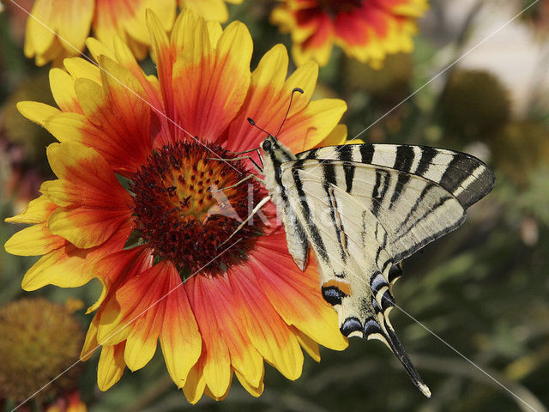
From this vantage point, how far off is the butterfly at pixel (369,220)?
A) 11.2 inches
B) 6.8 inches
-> B
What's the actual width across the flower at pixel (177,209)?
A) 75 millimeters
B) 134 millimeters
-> A
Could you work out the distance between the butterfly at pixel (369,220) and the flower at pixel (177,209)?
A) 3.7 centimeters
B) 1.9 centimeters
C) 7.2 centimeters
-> A
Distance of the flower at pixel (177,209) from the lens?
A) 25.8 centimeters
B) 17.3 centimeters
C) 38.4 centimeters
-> B
